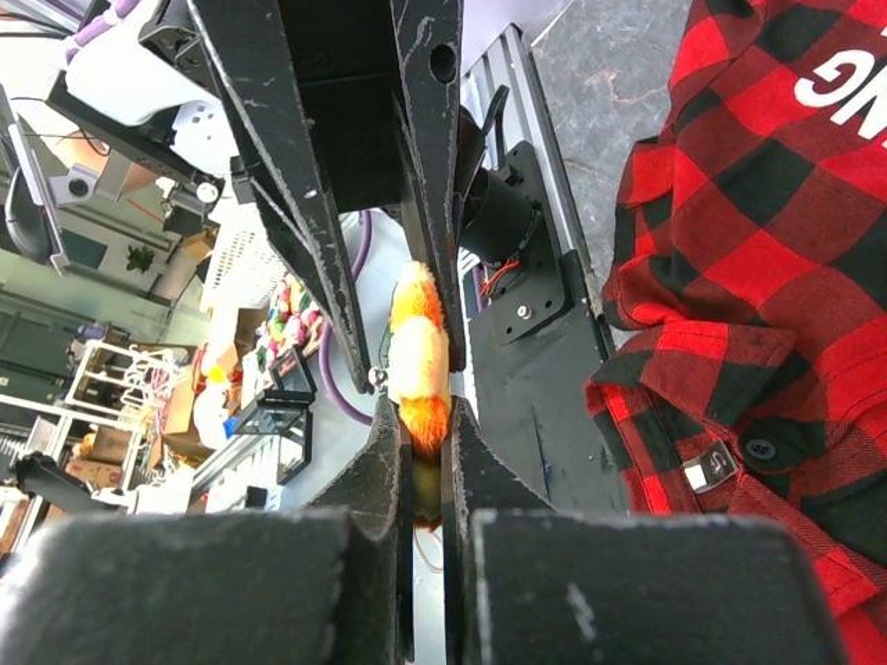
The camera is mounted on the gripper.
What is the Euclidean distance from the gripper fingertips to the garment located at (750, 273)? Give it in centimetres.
That's about 21 centimeters.
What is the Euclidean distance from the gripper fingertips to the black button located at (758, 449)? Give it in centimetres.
That's about 17 centimeters.
